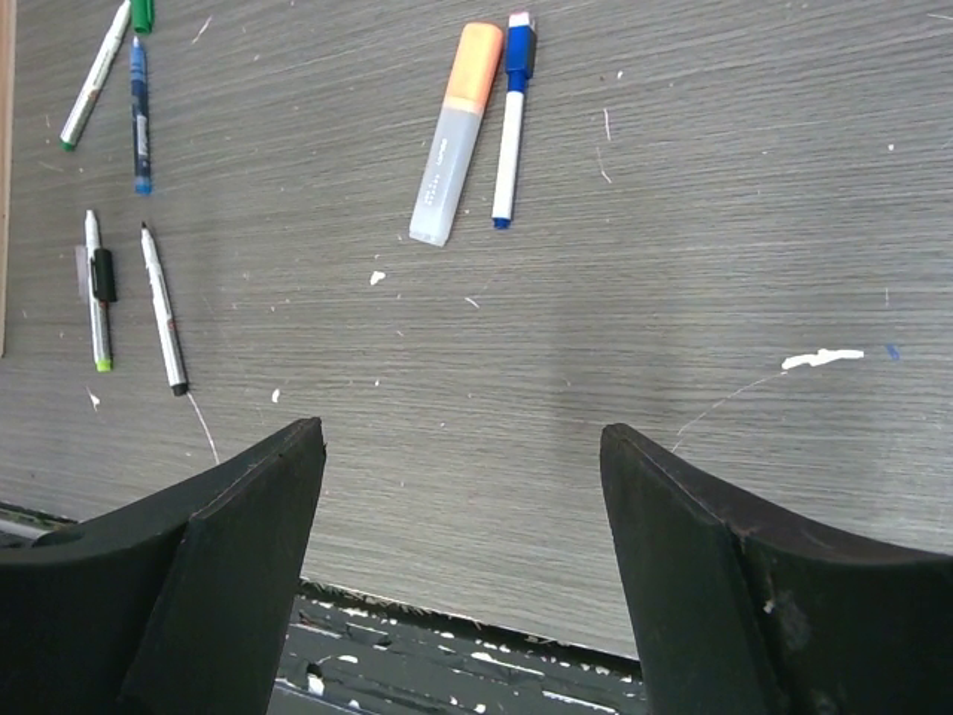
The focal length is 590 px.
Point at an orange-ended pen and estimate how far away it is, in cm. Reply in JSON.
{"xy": [481, 40], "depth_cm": 30.3}
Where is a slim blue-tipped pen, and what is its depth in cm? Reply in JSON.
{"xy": [140, 88], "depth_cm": 43.4}
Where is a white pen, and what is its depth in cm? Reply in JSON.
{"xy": [157, 282], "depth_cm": 42.3}
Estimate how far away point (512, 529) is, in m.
0.31
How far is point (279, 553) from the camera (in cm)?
11.6
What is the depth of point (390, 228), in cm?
34.6
